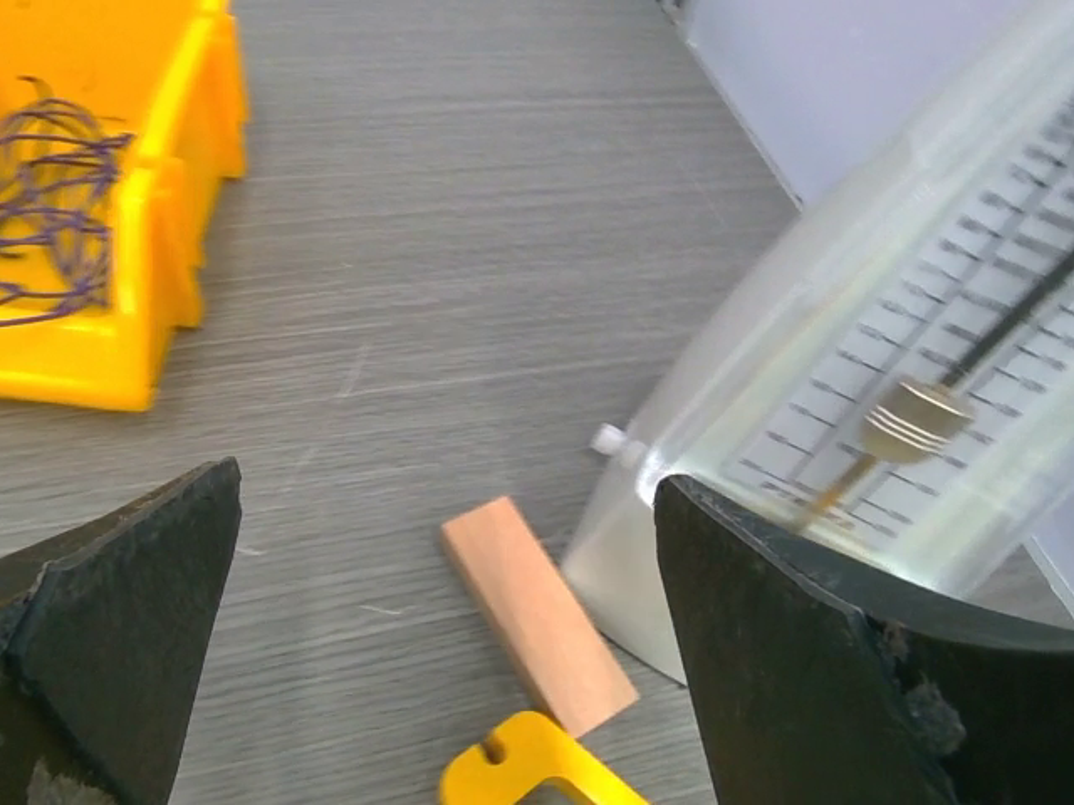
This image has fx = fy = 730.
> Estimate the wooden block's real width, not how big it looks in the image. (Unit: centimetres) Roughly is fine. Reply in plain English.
Roughly 3 cm.
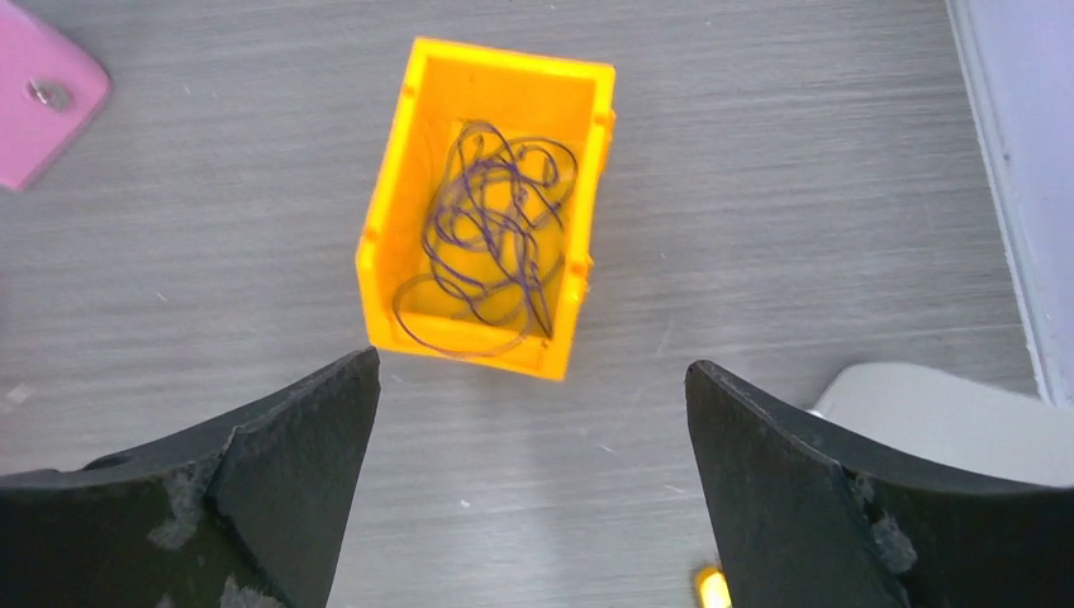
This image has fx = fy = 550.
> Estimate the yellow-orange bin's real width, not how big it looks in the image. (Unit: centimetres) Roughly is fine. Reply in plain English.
Roughly 12 cm.
